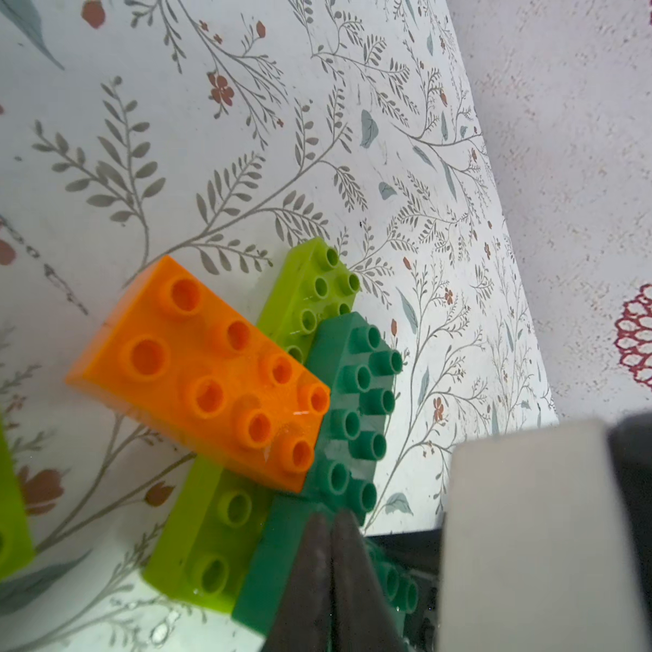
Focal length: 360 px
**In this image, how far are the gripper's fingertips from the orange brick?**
4.5 cm.

